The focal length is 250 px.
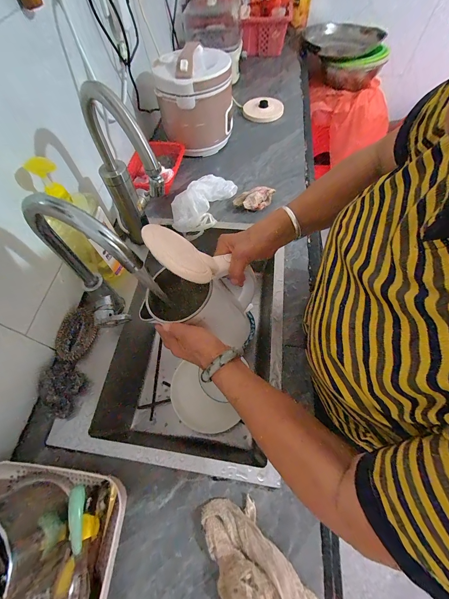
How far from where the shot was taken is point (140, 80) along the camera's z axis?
73.5cm

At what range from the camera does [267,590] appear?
1.099 ft

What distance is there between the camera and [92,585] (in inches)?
13.14

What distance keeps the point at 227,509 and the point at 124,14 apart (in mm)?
1075

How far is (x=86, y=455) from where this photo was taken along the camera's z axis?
0.441 metres

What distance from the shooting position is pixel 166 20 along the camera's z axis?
82.5 cm

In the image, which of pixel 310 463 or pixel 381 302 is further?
pixel 310 463

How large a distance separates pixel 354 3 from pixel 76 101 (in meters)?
1.339

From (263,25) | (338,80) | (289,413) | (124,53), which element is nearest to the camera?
(289,413)

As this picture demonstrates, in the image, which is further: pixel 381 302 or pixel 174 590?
pixel 174 590

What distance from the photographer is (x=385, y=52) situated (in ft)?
3.505

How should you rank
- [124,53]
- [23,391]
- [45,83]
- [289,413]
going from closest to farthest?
[289,413]
[23,391]
[45,83]
[124,53]

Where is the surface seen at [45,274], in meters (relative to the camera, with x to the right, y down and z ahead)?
(-0.344, -0.048, 0.457)

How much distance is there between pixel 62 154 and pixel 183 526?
0.708 metres

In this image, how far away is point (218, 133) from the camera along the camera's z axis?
0.781m

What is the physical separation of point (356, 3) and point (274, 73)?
1.611ft

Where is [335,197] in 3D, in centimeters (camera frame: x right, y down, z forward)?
(16.5, -15.5, 37.9)

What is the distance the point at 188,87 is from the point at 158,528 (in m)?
0.963

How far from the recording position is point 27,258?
0.418 meters

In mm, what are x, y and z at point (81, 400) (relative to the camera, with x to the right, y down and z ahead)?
(-286, 199, 480)

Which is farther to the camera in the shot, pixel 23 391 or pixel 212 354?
pixel 23 391

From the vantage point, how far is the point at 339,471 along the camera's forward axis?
239 mm

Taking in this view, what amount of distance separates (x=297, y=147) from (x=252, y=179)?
21.1 centimetres
